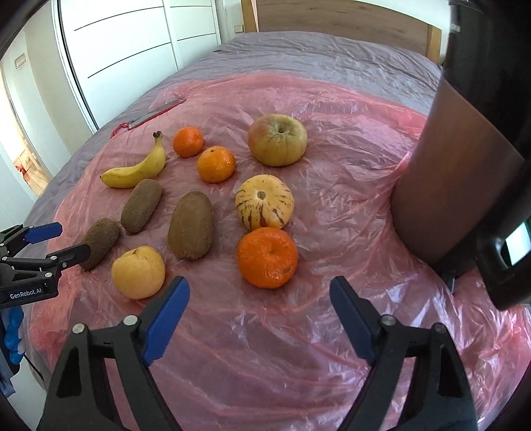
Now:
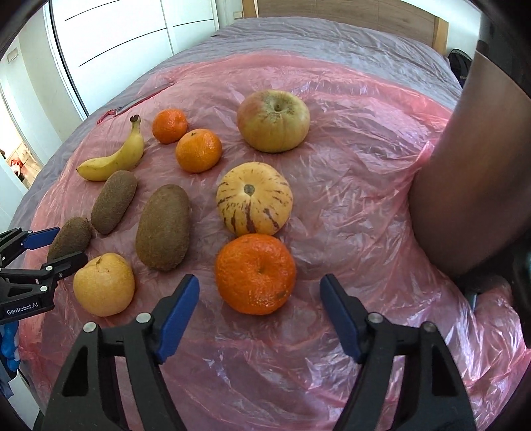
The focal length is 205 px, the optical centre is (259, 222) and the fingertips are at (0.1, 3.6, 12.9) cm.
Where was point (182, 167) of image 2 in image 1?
[202, 178]
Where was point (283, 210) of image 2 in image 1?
[287, 210]
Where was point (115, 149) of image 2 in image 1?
[136, 160]
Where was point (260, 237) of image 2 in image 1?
[270, 229]
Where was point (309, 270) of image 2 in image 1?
[308, 256]
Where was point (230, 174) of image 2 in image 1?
[246, 184]
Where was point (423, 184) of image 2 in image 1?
[401, 188]
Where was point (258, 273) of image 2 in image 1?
[270, 253]
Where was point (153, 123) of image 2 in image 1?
[174, 139]
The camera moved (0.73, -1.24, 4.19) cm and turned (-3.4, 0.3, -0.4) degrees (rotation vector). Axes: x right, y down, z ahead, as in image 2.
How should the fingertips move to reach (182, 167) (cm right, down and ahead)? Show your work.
Same point in image 1: (202, 178)
Lens distortion: too large to triangulate
Depth by eye: about 17.9 cm
Right of the camera: about -7.3 cm
Down from the camera: about -5.2 cm
From the fingertips = (right, down, depth) - fingertips = (-7.3, -5.2, 17.9) - (0.1, 3.6, 12.9) = (-7.4, -8.8, 5.0) cm
Between the fingers? no
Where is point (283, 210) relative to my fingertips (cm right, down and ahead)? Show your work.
Same point in image 1: (287, 210)
Lens distortion: small
Corrected for the turn = (287, 210) rotated by (3.4, -0.3, 0.4) degrees = (286, 198)
Parallax in y = 198 - 210 = -12 px
Pixels from centre = 198 - 222 = -24 px
Depth = (focal length * move down - pixels from centre * move ahead) / parallax = (205 * (-1.24) - (-24) * 4.19) / (-12) = (-254.2 - (-100.56)) / (-12) = -153.64 / (-12) = 12.8 cm
Right of the camera = (x - centre x) * depth / focal length = (283 - 259) * 12.8 / 205 = 1.5 cm
Down from the camera = (y - centre y) * depth / focal length = (210 - 222) * 12.8 / 205 = -0.7 cm
From the fingertips = (right, down, depth) - fingertips = (1.5, -0.7, 12.8) - (0.1, 3.6, 12.9) = (1.4, -4.3, -0.1) cm
Between the fingers? no
